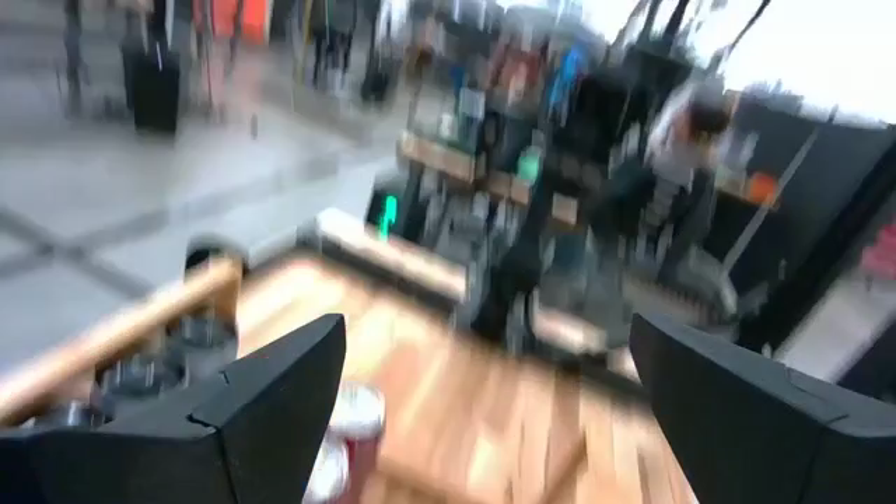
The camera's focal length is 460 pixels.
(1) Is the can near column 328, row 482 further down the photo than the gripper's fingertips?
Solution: yes
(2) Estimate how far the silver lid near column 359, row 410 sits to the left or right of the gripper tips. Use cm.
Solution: left by 9.1 cm
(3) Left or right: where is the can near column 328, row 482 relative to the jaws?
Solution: left
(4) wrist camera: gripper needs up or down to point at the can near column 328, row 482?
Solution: down
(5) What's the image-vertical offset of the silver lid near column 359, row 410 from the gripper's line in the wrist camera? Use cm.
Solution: down by 20.6 cm
